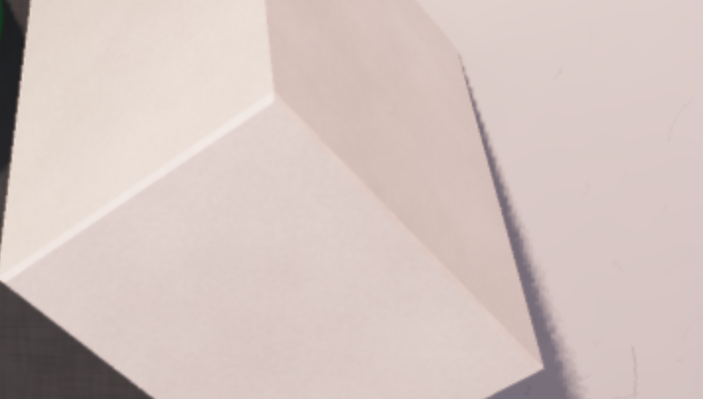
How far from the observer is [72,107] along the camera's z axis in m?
0.211

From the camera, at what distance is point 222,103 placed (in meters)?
0.183

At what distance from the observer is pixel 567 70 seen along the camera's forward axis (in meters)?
0.290

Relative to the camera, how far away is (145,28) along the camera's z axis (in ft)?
0.694

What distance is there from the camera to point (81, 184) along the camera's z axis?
194 millimetres

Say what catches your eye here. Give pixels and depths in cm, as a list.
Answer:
- box (257, 170): 18.4 cm
